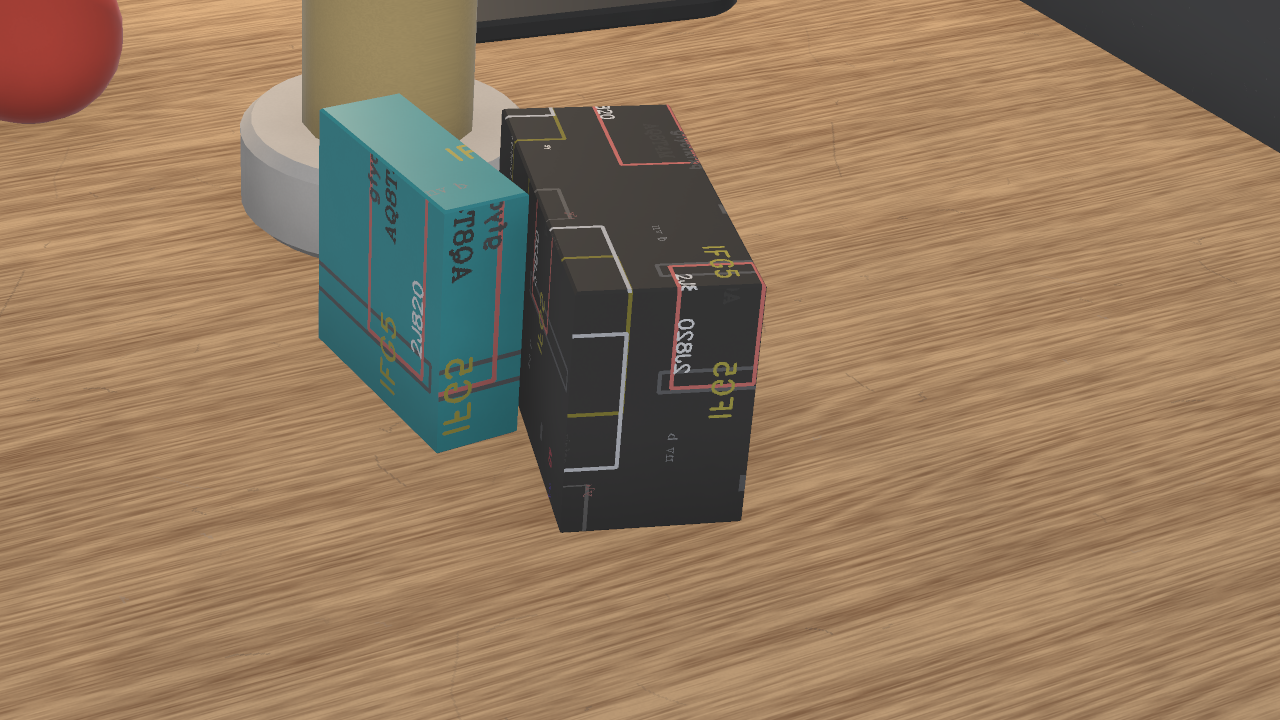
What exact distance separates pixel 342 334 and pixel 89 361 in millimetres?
82

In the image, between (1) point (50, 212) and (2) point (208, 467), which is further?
(1) point (50, 212)

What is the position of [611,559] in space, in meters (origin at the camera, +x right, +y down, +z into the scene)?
(-0.008, 0.058, 0.708)

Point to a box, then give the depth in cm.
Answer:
(632, 320), 68.4 cm

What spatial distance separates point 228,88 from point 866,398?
1.055ft

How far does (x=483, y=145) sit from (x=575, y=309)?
198 millimetres

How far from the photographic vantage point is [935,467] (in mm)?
764

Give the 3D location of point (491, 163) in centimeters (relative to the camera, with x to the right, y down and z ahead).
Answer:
(-5.2, -6.9, 85.2)

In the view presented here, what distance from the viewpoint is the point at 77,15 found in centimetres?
89.9

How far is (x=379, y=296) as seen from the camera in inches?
29.83

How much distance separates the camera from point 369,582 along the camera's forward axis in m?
0.690

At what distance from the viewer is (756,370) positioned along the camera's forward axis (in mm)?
702

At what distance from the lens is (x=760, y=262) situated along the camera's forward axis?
875 mm

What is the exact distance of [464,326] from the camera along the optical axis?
0.732m

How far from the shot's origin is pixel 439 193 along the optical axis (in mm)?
717

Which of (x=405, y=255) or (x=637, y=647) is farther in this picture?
(x=405, y=255)

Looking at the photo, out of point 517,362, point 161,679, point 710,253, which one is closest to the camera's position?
point 161,679

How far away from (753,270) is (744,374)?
0.101 feet
